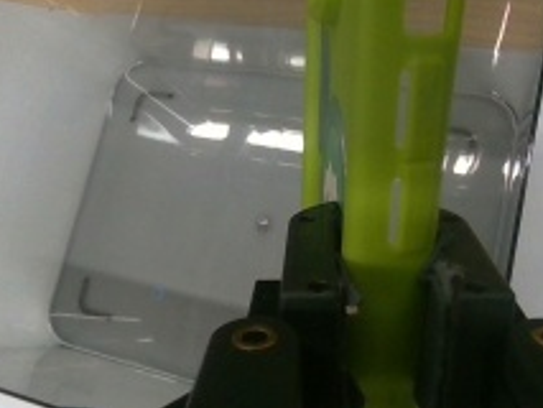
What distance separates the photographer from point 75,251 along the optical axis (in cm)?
31.6

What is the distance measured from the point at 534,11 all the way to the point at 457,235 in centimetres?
11.6

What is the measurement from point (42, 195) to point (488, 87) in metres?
0.23

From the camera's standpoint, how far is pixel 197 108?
0.31m

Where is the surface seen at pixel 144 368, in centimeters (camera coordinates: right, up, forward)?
(-6.4, -8.4, 28.5)

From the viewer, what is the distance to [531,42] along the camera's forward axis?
176 mm

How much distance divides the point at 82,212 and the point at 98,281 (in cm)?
4.2

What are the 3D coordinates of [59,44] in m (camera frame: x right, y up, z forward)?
(-0.107, 0.081, 0.294)

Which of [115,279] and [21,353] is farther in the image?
[115,279]

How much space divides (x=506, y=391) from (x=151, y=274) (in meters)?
0.24

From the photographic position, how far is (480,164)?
25.3 centimetres

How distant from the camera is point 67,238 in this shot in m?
0.32

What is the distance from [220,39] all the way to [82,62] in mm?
76

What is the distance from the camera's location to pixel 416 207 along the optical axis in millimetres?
81

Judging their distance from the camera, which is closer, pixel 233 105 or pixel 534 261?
pixel 534 261

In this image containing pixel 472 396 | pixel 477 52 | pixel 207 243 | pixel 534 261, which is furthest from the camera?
pixel 207 243

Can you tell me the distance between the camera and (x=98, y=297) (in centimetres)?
30.4

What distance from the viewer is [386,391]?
0.290ft

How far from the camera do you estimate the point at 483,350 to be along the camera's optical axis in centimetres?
7.4

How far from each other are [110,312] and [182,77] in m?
0.14

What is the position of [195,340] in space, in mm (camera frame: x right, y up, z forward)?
(-38, -68, 280)

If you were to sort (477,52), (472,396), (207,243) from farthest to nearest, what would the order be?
(207,243) → (477,52) → (472,396)

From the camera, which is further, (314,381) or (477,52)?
(477,52)
